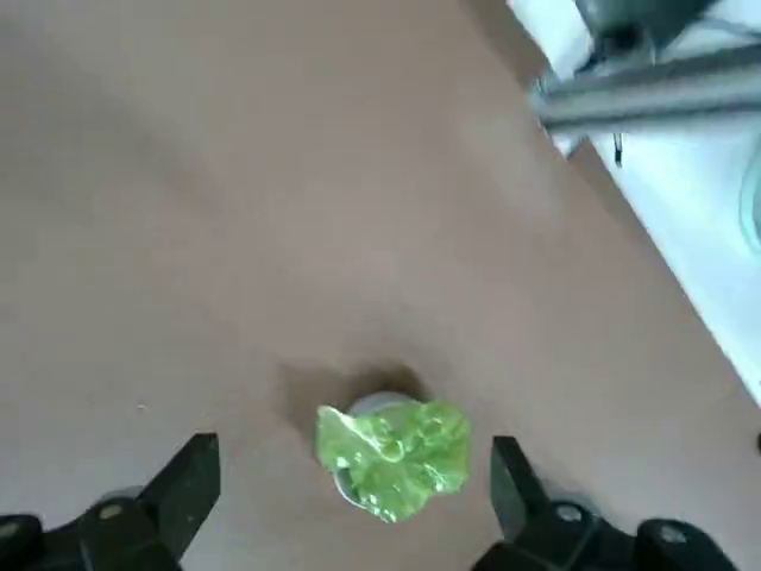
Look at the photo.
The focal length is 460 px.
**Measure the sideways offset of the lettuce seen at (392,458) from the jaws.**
1.3 cm to the right, roughly.

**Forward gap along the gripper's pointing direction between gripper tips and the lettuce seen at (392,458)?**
24.0 cm ahead.

